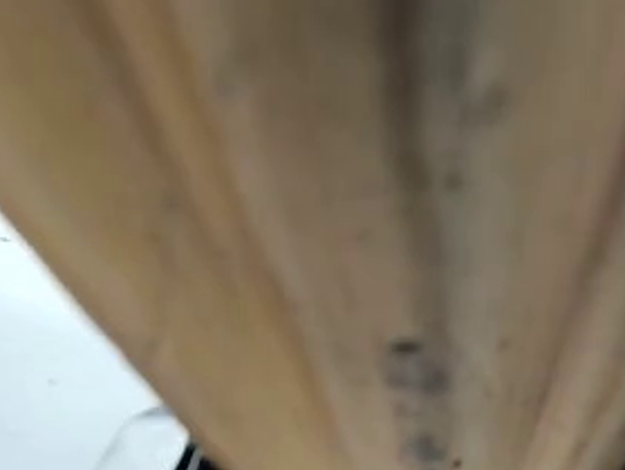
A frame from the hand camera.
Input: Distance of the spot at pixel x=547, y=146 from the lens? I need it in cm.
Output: ~4.3 cm
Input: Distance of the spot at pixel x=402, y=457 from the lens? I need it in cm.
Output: ~6.2 cm
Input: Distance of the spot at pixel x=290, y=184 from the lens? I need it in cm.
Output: ~4.8 cm
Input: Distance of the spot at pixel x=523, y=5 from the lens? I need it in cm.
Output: ~3.8 cm
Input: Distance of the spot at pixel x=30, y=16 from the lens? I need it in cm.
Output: ~4.4 cm
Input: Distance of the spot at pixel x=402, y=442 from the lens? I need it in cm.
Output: ~6.0 cm
